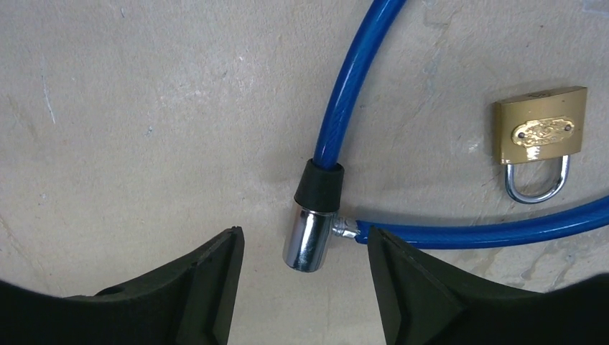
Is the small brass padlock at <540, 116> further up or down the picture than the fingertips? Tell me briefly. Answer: In the picture, the small brass padlock at <540, 116> appears further up.
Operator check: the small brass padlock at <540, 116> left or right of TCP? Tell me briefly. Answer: Right for the small brass padlock at <540, 116>.
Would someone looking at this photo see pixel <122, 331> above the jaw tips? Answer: No.
